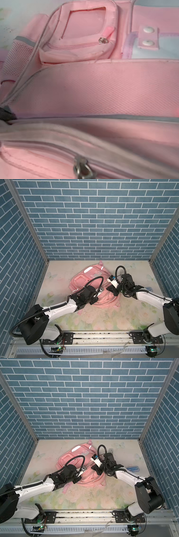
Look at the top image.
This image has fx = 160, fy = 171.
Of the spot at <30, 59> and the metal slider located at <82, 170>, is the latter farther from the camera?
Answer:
no
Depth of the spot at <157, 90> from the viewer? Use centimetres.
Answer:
~16.6 centimetres
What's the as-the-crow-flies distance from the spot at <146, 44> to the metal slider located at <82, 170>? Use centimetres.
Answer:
~18.2 centimetres
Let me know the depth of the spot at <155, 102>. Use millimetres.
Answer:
~154 millimetres
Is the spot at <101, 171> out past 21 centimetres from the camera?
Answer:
no
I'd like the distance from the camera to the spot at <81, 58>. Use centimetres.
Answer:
~23.3 centimetres
